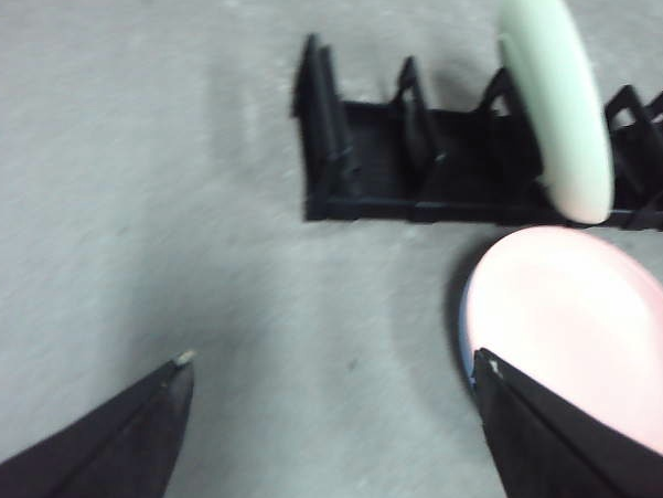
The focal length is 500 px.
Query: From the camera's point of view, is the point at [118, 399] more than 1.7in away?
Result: Yes
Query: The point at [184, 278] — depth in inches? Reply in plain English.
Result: Approximately 13.3in.
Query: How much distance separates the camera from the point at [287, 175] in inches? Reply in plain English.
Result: Close to 15.9in.
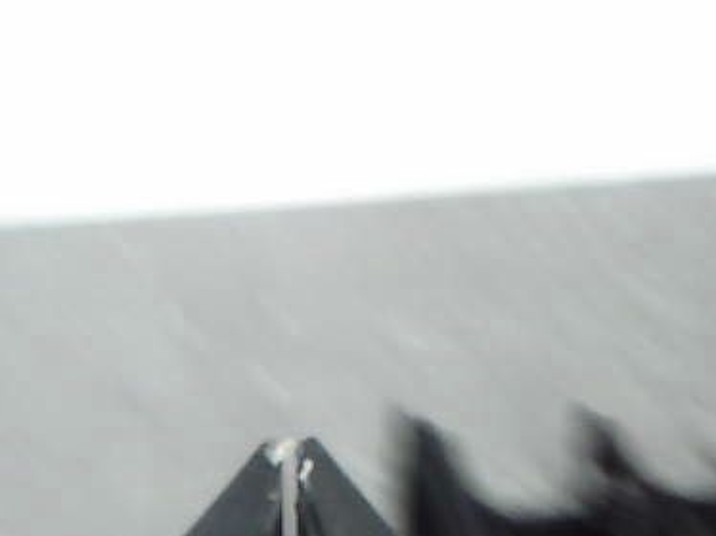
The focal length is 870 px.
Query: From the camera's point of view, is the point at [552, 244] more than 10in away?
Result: Yes
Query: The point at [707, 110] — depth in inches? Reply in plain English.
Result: Approximately 31.3in.
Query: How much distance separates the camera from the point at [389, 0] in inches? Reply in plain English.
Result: Close to 27.1in.
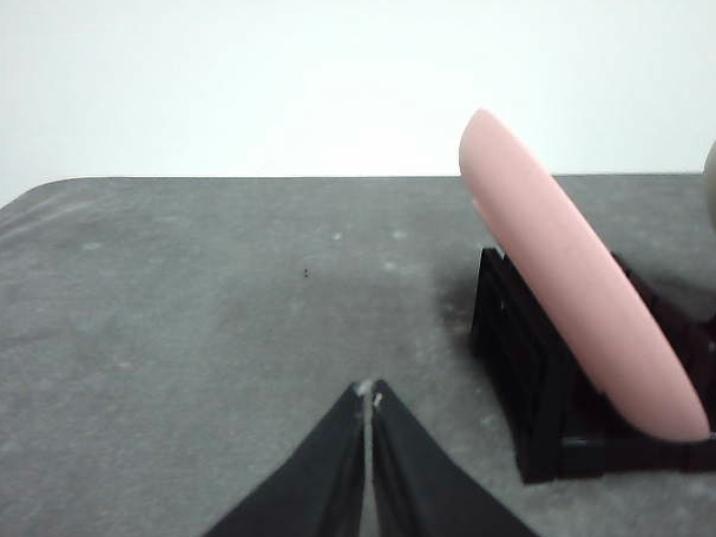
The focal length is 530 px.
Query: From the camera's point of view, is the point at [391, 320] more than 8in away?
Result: Yes
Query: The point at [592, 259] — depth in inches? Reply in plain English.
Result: Approximately 7.6in.
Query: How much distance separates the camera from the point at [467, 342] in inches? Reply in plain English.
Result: Close to 15.2in.
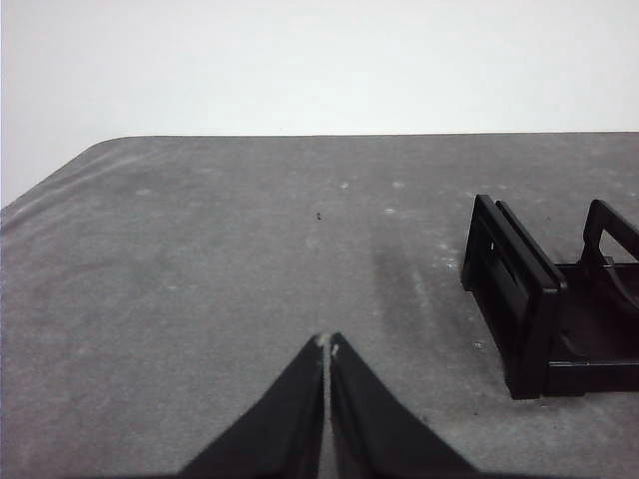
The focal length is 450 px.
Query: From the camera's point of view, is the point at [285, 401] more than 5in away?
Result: No
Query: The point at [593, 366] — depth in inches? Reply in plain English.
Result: Approximately 10.3in.
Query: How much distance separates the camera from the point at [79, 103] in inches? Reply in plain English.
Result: Close to 26.9in.
